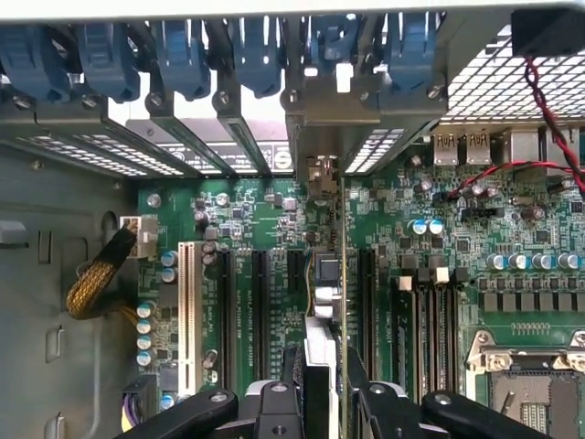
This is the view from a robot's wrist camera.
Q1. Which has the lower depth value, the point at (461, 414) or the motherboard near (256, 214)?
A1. the point at (461, 414)

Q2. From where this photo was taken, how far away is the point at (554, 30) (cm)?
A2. ~7.6 centimetres

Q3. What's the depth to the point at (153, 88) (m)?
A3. ~0.106 metres

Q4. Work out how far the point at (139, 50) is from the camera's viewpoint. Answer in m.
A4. ~0.102 metres

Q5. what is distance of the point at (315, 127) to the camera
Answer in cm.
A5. ~11.2 centimetres

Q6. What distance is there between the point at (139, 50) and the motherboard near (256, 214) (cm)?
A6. ~12.5 centimetres

